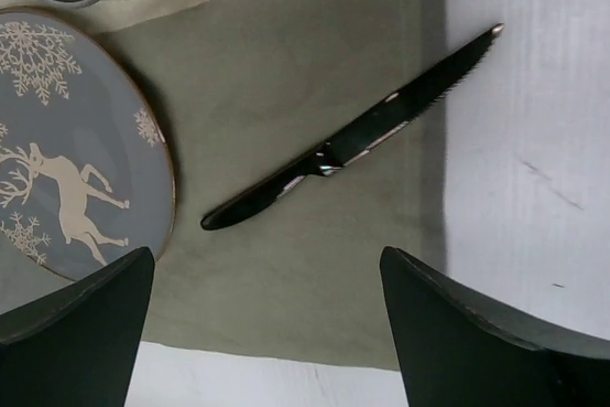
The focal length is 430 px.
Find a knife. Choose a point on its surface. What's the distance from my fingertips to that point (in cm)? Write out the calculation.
Where the fingertips would meet: at (265, 260), depth ≈ 14.9 cm
Knife: at (357, 138), depth ≈ 24.4 cm
Forward = object depth − fingertip depth = 24.4 − 14.9 = 9.5 cm
Right of the fingertips ≈ 5.1 cm
Down from the fingertips ≈ -5.8 cm
Straight-line distance = √(forward² + right² + down²) = √(9.5² + 5.1² + (-5.8)²) = 12.2 cm
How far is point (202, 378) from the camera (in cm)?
39.7
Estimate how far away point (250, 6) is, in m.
0.234
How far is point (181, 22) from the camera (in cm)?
25.1
